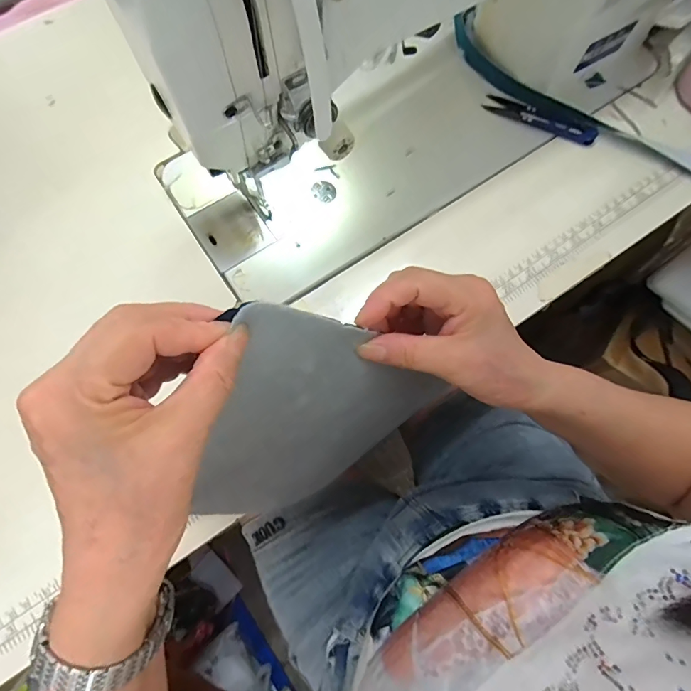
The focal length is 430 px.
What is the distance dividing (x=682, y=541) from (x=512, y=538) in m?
0.08

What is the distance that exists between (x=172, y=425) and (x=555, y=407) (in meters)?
0.22

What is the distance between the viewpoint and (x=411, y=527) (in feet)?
1.35

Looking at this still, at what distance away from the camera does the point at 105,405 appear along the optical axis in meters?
0.15

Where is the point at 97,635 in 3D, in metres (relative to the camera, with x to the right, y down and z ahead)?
(-0.093, 0.109, 0.161)

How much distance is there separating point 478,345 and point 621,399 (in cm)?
12.6

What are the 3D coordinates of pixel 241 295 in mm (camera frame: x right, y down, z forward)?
(-88, -42, 361)

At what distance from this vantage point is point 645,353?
0.56 meters

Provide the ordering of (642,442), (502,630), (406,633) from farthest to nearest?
(642,442), (406,633), (502,630)

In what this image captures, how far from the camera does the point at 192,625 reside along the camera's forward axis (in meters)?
0.88

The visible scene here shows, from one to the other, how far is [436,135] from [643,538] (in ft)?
1.14

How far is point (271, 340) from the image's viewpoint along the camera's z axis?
21.2 cm

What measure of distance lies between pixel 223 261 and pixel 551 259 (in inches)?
11.07

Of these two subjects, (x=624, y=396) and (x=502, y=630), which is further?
(x=624, y=396)

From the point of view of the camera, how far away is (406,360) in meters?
0.25

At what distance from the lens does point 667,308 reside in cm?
55.7

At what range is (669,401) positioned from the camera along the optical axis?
306mm

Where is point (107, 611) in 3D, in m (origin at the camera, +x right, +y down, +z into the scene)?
(-0.088, 0.099, 0.159)

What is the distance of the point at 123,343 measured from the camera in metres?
0.16

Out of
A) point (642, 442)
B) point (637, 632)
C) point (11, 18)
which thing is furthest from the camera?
point (11, 18)

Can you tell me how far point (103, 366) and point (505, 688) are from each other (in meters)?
0.22

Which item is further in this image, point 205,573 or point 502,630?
point 205,573

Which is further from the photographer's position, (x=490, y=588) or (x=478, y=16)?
(x=478, y=16)
